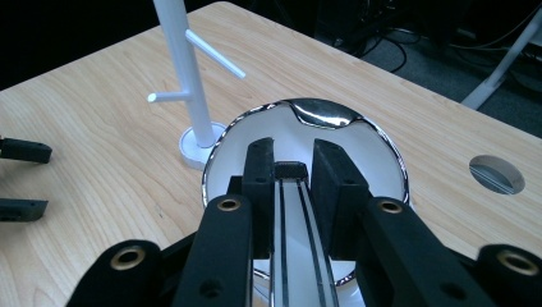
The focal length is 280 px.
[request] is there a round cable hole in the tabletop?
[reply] yes, on the right
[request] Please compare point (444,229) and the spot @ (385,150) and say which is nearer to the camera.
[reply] the spot @ (385,150)
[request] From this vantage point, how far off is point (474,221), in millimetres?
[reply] 251 millimeters
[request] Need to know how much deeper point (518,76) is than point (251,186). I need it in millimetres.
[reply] 1348 millimeters
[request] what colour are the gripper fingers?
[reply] black
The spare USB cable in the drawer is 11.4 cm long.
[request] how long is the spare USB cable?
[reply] 11.4 cm
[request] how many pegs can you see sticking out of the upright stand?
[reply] Two pegs are visible on the stand.
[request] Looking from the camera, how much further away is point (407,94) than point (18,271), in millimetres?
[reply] 133 millimeters
